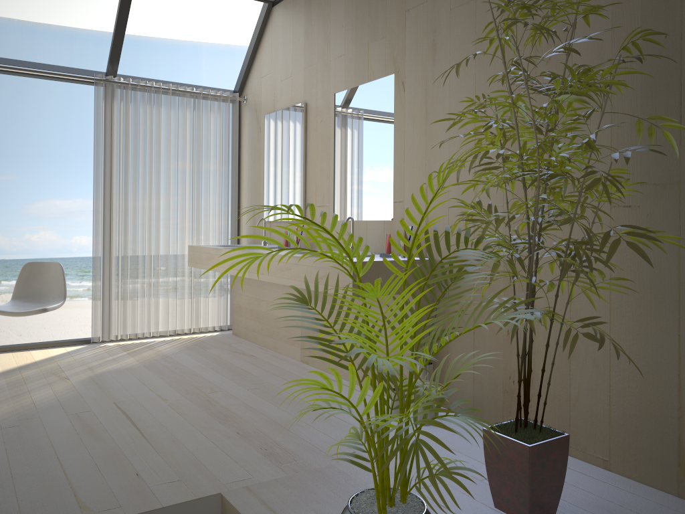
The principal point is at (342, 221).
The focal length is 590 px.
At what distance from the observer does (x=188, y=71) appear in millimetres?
14814

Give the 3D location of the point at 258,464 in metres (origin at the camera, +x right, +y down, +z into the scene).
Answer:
(-0.33, 0.96, 2.35)

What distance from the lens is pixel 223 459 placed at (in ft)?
7.86

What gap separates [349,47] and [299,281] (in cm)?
160

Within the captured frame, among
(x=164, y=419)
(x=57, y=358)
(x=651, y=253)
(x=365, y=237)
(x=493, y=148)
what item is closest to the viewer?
(x=493, y=148)

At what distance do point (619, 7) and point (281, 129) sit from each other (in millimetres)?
2793

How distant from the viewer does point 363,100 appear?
375 cm

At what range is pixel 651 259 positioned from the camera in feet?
7.17

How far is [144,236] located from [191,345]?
37.3 inches

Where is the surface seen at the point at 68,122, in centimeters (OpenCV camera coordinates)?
(-641, -231, 1385)

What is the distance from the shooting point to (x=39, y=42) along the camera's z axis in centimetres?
1359

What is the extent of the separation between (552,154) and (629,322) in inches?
30.6

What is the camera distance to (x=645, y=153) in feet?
7.25

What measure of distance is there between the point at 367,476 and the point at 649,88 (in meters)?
1.80

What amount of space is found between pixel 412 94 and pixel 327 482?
2084 mm

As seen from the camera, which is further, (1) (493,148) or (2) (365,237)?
(2) (365,237)

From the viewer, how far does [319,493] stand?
210 centimetres

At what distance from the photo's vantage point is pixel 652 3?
2.19 meters

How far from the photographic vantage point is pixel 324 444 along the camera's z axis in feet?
8.41

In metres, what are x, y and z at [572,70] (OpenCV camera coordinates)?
(0.64, -0.42, 1.64)

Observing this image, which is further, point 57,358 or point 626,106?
point 57,358

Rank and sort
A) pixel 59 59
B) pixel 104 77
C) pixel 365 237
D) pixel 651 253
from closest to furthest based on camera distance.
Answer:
1. pixel 651 253
2. pixel 365 237
3. pixel 104 77
4. pixel 59 59

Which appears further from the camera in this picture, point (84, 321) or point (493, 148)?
point (84, 321)
